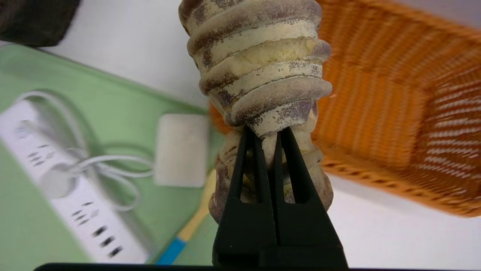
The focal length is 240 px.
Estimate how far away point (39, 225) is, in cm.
29.1
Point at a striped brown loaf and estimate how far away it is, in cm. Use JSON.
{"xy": [259, 72], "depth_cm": 9.4}
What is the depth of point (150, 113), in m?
0.316
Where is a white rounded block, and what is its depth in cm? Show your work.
Pixel: (182, 151)
Edge pixels: (178, 186), (184, 114)
Apparent span = √((184 − 178)² + (186 − 114)²) = 72 px
Physical span ≈ 8.5 cm
Depth = focal length × physical span / apparent span = 240 × 8.5 / 72 = 28.3 cm
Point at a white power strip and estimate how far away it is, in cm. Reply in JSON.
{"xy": [49, 165], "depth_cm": 27.1}
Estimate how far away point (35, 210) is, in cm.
29.3
